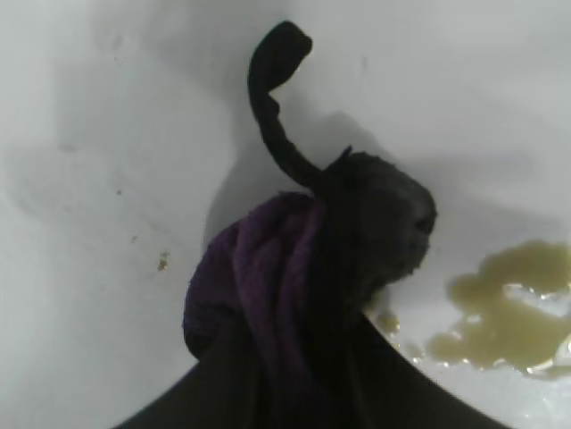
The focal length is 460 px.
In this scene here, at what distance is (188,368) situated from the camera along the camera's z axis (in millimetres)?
158

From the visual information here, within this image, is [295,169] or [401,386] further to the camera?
[295,169]

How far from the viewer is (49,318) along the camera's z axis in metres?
0.168

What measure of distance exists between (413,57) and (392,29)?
1.0cm

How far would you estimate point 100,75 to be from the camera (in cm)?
15.6

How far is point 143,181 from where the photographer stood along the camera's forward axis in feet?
0.509

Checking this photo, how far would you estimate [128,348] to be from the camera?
162mm

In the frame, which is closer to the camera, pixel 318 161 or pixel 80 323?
pixel 318 161

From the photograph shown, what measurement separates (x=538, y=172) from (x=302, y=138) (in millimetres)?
67

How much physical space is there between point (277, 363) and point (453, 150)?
0.079 meters

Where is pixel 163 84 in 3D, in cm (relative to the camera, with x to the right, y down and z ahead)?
(-4.1, -3.9, 15.1)

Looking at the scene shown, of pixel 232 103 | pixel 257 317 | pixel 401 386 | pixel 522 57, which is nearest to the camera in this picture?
pixel 401 386

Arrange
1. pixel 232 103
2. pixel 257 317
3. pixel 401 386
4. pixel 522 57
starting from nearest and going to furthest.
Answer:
pixel 401 386, pixel 257 317, pixel 522 57, pixel 232 103

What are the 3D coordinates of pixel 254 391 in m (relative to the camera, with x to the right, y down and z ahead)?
(-0.006, 0.031, 0.075)

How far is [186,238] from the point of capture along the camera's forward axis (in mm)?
153

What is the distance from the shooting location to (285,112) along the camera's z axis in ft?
0.465

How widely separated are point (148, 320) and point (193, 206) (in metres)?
0.044

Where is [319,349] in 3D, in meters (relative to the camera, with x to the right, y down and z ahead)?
(0.006, 0.028, 0.090)

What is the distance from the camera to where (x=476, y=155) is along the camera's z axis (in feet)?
0.425

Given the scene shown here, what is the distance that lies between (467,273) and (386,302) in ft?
0.082

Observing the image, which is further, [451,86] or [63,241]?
[63,241]

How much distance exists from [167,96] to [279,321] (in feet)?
0.301

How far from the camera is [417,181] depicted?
13.4 centimetres
